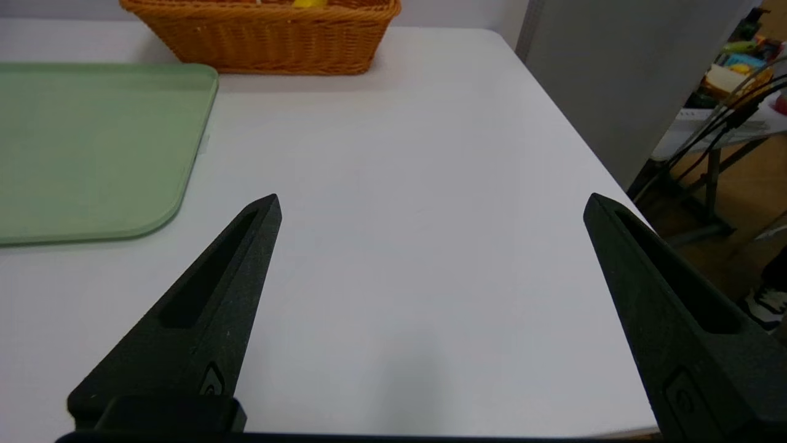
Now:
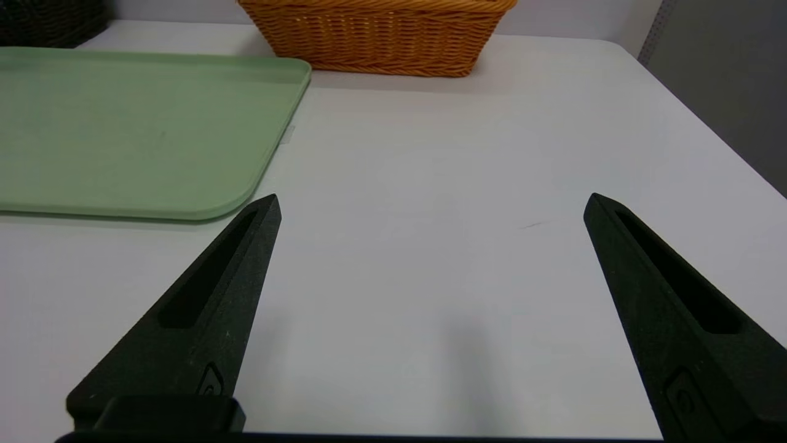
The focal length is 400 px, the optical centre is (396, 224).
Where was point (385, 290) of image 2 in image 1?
[305, 277]
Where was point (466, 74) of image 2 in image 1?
[364, 71]
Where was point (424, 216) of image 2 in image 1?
[333, 211]
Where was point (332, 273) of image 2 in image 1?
hidden
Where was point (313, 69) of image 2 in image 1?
[220, 73]
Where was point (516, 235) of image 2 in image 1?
[408, 220]
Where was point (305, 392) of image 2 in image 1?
[249, 365]
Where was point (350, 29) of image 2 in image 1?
[252, 36]
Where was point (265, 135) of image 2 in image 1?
[182, 146]
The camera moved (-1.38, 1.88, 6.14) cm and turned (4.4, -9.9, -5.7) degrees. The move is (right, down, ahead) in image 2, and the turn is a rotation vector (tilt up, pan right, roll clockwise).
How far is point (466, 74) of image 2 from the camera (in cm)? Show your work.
Same point in image 1: (364, 71)
Lens distortion: small
Corrected for the turn = (364, 71) rotated by (-4.4, 9.9, 5.7) degrees = (447, 106)
Parallax in y = 106 - 74 = 32 px
Pixels from centre = 106 - 224 = -118 px
Depth = (focal length * move down - pixels from centre * move ahead) / parallax = (400 * 1.88 - (-118) * 6.14) / 32 = (752 - (-724.52)) / 32 = 1476.52 / 32 = 46.1 cm
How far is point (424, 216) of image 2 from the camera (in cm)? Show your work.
Same point in image 1: (333, 211)
Lens distortion: small
Corrected for the turn = (333, 211) rotated by (-4.4, 9.9, 5.7) degrees = (403, 239)
Parallax in y = 239 - 216 = 23 px
Pixels from centre = 239 - 224 = 15 px
Depth = (focal length * move down - pixels from centre * move ahead) / parallax = (400 * 1.88 - 15 * 6.14) / 23 = (752 - 92.1) / 23 = 659.9 / 23 = 28.7 cm
